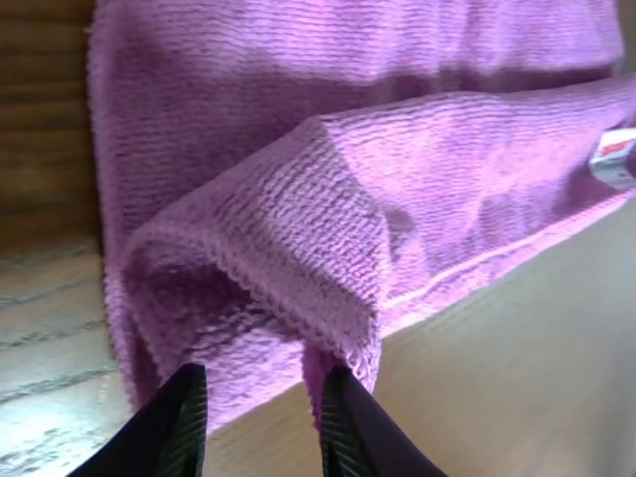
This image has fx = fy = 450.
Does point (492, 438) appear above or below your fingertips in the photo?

Below

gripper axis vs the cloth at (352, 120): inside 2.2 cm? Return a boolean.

False

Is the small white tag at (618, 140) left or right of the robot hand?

right

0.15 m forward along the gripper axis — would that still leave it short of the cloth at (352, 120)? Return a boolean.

False

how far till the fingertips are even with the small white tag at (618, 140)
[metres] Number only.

0.150

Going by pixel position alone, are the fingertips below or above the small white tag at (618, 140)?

Below

